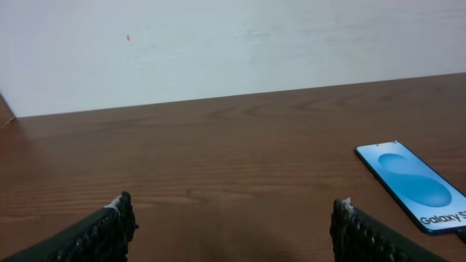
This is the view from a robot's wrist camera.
[INFO] measured depth of the phone at <429, 199>: 0.28 m
[INFO] end effector lateral offset to the phone at <429, 199>: 0.23 m to the right
